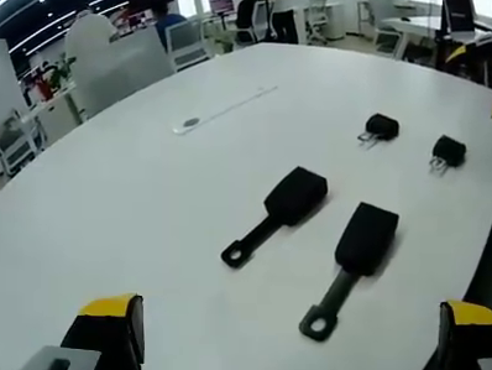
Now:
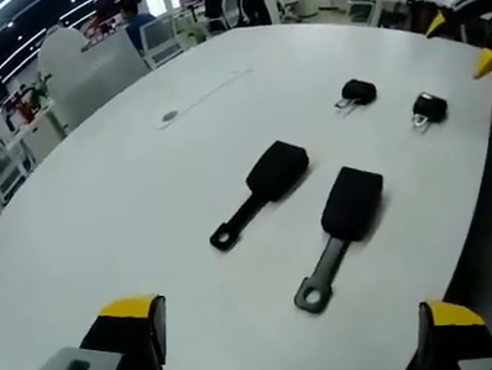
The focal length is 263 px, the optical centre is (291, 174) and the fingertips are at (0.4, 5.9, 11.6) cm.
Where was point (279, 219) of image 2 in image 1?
[293, 244]
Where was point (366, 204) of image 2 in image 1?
[379, 241]
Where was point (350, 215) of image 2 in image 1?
[363, 251]
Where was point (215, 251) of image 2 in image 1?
[226, 267]
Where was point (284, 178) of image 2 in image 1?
[302, 205]
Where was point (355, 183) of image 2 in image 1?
[371, 220]
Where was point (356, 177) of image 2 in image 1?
[373, 214]
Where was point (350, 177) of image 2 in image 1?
[367, 213]
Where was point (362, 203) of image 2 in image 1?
[376, 240]
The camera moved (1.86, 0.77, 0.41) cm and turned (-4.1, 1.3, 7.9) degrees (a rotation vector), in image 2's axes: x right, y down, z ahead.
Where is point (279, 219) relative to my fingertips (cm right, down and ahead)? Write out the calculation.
Match in image 1: (293, 244)
Lens distortion: small
With the camera's turn undone = (293, 244) rotated by (4.1, -1.3, -7.9) degrees = (295, 224)
Shift in x = 295 - 279 = 16 px
Pixels from centre = 295 - 291 = 4 px
Depth = (focal length * move right - pixels from centre * move ahead) / shift = (263 * 1.86 - 4 * 0.41) / 16 = (489.18 - 1.64) / 16 = 487.54 / 16 = 30.5 cm
Right of the camera = (x - centre x) * depth / focal length = (279 - 291) * 30.5 / 263 = -1.4 cm
Down from the camera = (y - centre y) * depth / focal length = (219 - 174) * 30.5 / 263 = 5.2 cm
Offset = (right, down, depth) - fingertips = (-1.4, 5.2, 30.5) - (0.4, 5.9, 11.6) = (-1.8, -0.7, 18.9) cm
Between the fingers? no
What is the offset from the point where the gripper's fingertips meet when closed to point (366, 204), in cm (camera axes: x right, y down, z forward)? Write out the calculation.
Match in image 1: (379, 241)
Lens distortion: too large to triangulate
Estimated depth ~ 25.1 cm
Right of the camera ~ 7.4 cm
Down from the camera ~ 2.9 cm
Offset = (right, down, depth) - fingertips = (7.4, 2.9, 25.1) - (0.4, 5.9, 11.6) = (7.0, -3.0, 13.5) cm
Between the fingers? no
